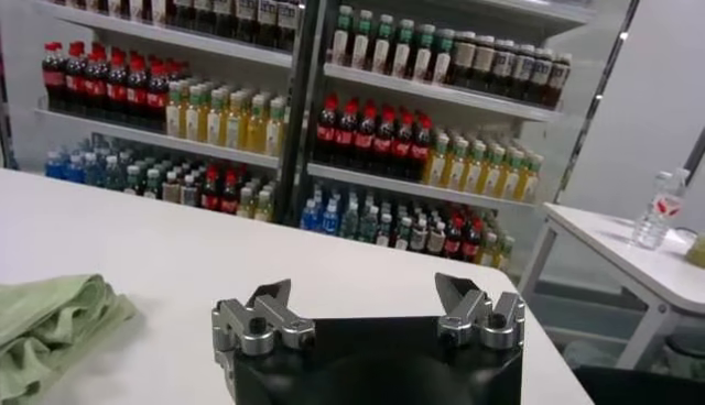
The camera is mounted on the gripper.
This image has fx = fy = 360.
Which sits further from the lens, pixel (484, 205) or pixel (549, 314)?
pixel (549, 314)

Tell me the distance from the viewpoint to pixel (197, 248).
about 53 cm

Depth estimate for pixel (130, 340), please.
about 36 cm

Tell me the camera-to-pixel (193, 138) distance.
about 133 cm

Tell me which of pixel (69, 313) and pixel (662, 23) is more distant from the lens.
pixel (662, 23)

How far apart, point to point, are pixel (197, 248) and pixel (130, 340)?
about 19 cm

